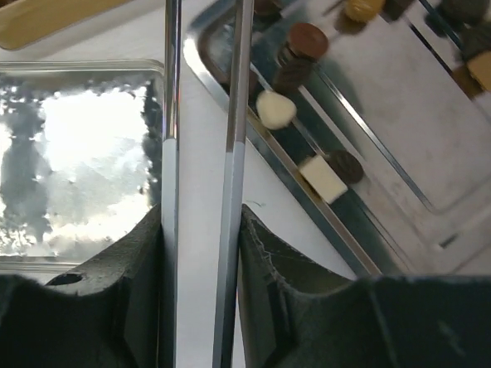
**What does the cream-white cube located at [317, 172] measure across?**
The cream-white cube located at [317, 172]: about 22 mm.

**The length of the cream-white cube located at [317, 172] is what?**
Looks like 37 mm.

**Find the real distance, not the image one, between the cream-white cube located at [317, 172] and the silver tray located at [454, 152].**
About 121 mm, straight-line.

